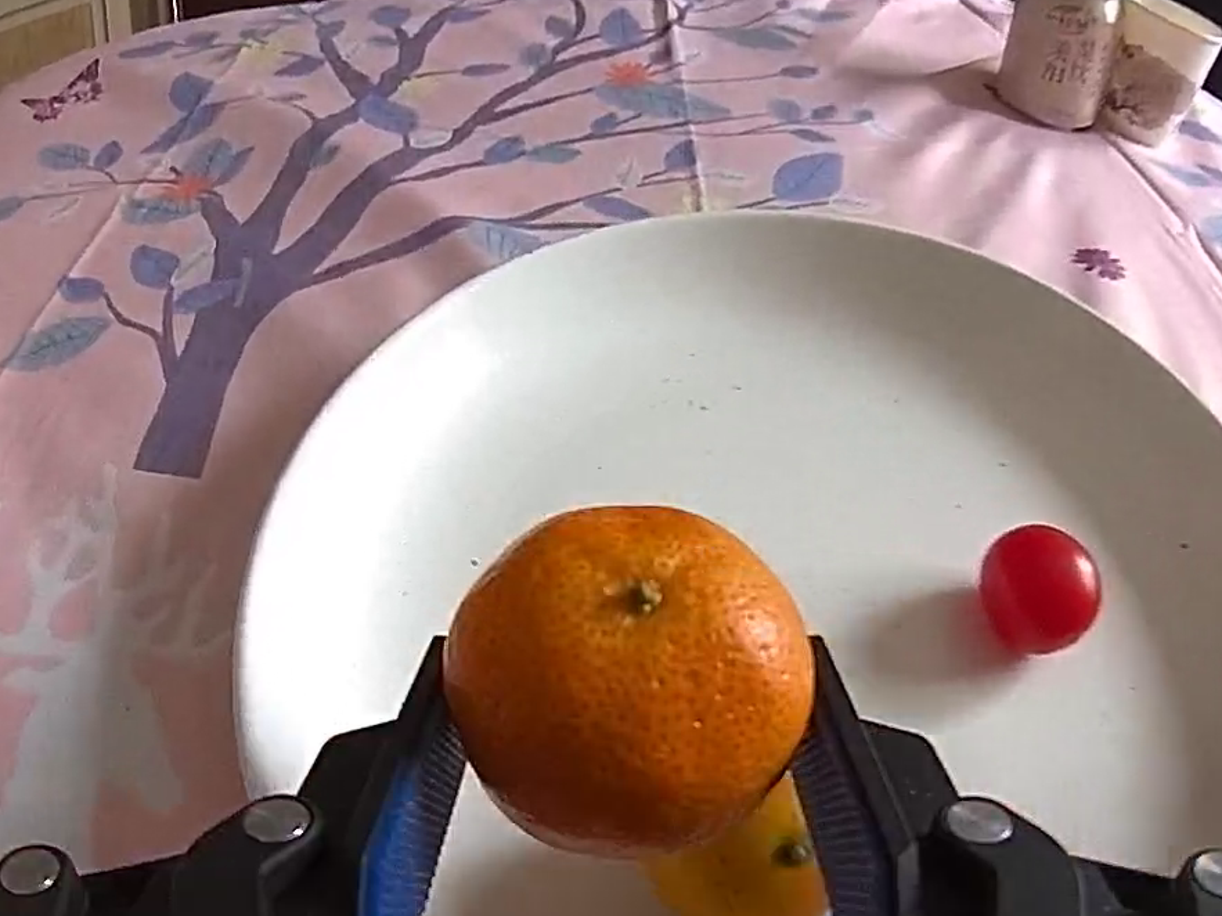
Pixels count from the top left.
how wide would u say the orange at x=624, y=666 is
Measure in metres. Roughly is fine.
0.04m
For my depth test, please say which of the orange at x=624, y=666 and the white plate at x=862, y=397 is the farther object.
the white plate
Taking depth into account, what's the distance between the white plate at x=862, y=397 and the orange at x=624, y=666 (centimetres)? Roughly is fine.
17cm
